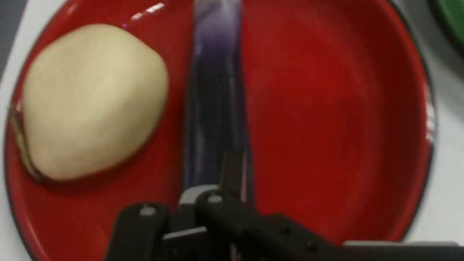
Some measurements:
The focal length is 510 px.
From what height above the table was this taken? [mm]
296 mm.
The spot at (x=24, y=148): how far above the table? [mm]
35 mm.
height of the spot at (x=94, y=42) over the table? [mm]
59 mm.
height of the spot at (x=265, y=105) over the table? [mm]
0 mm.
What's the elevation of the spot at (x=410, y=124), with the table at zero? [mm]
22 mm.
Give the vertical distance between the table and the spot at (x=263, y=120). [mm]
0 mm.
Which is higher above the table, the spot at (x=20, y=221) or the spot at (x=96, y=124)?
The spot at (x=96, y=124).
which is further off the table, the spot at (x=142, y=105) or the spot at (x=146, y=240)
The spot at (x=146, y=240).
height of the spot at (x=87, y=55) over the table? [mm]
60 mm.
